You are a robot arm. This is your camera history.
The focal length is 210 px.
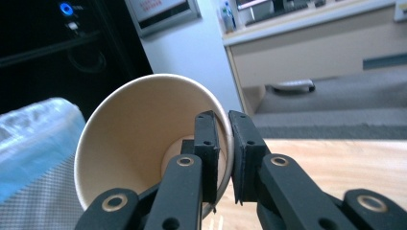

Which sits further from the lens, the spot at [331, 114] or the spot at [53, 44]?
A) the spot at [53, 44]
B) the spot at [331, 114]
B) the spot at [331, 114]
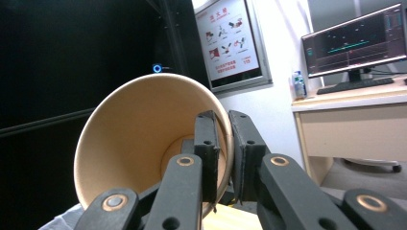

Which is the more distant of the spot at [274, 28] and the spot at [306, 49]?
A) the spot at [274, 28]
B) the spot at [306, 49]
B) the spot at [306, 49]
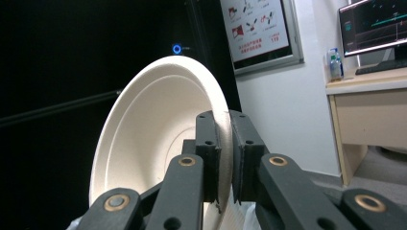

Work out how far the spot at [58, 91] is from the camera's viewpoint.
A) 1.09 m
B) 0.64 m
A) 1.09 m
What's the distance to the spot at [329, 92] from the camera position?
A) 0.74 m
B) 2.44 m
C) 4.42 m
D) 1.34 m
D) 1.34 m
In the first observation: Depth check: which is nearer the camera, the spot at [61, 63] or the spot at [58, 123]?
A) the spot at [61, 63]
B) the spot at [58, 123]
B) the spot at [58, 123]
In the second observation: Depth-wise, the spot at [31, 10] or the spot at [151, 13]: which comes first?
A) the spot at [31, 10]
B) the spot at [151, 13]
A) the spot at [31, 10]
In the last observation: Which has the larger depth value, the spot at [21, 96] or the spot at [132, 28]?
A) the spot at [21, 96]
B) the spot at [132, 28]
B) the spot at [132, 28]
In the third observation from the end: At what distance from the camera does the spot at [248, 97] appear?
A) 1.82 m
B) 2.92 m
A) 1.82 m
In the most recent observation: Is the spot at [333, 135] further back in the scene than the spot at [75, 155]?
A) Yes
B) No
A) Yes
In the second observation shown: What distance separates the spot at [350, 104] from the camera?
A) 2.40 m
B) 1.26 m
B) 1.26 m
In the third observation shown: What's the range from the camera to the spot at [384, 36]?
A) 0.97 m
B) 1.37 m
B) 1.37 m
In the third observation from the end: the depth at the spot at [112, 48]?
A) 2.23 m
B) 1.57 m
B) 1.57 m
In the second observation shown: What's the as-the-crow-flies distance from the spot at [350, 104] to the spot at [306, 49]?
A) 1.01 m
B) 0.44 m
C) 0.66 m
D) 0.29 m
C) 0.66 m
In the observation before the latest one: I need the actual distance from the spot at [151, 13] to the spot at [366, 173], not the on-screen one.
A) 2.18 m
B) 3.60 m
A) 2.18 m
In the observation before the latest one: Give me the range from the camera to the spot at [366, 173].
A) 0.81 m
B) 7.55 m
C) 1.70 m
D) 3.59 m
C) 1.70 m
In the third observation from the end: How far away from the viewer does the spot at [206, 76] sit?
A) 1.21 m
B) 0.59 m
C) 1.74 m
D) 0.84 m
C) 1.74 m
